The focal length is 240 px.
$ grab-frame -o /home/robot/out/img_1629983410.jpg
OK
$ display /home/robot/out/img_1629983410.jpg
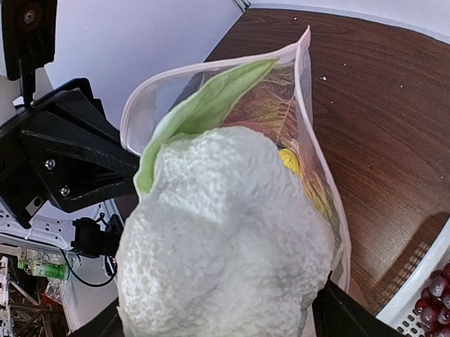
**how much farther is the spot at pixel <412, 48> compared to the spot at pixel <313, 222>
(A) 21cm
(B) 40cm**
(A)

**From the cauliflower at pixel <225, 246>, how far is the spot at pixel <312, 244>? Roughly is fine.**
3cm.

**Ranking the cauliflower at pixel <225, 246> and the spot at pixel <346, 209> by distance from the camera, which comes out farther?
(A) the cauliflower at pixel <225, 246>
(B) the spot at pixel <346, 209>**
(B)

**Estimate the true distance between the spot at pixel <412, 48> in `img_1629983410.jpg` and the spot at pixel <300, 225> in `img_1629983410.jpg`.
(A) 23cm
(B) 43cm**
(B)

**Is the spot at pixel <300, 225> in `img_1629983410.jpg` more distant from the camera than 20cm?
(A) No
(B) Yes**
(A)

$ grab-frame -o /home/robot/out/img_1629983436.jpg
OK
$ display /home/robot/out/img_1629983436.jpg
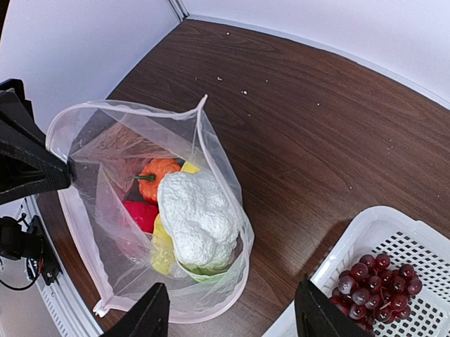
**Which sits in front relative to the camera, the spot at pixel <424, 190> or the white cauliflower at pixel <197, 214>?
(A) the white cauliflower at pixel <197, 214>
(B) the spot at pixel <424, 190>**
(A)

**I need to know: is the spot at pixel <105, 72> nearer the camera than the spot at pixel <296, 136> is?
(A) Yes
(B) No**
(B)

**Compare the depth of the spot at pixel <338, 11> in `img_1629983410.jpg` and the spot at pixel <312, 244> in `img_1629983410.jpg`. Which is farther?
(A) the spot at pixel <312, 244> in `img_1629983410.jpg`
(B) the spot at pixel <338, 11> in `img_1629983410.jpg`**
(B)

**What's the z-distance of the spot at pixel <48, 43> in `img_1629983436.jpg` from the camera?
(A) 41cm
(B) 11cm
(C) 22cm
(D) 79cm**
(A)

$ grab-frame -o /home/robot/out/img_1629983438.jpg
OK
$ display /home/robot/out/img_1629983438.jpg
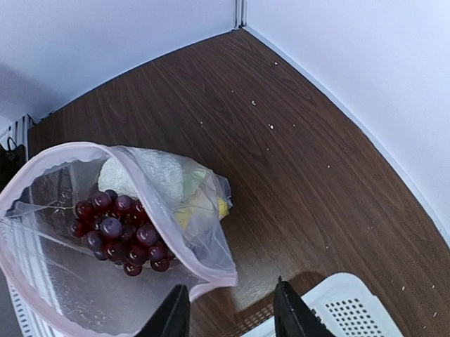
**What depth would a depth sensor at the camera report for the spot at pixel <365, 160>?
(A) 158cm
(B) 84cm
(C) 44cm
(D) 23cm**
(C)

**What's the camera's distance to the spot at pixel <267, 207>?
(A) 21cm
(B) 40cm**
(B)

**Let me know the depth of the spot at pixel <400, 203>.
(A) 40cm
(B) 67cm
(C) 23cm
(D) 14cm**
(A)

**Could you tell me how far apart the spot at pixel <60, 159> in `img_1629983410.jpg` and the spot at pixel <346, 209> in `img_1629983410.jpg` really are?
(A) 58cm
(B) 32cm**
(B)

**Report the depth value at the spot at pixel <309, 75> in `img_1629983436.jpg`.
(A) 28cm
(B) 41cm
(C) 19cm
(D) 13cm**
(B)

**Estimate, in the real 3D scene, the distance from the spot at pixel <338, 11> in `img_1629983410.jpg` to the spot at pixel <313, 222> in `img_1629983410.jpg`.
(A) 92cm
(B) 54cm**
(B)

